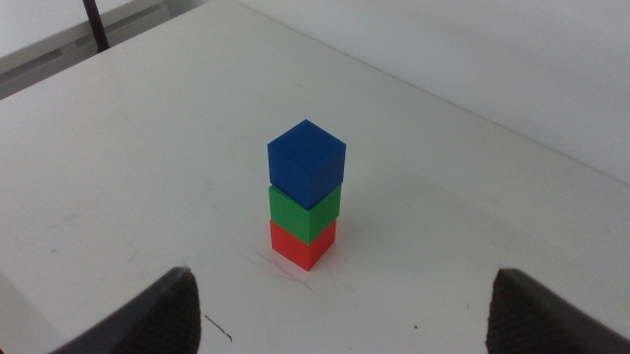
camera-to-spot at (489,219) distance ... 0.573 m
the spot at (375,140) camera depth ... 0.654 m
farther of the spot at (343,161) and the spot at (594,134) ... the spot at (594,134)
which farther the spot at (346,320) or the spot at (230,3) ... the spot at (230,3)
sensor-to-spot at (177,258) distance ... 0.523 m
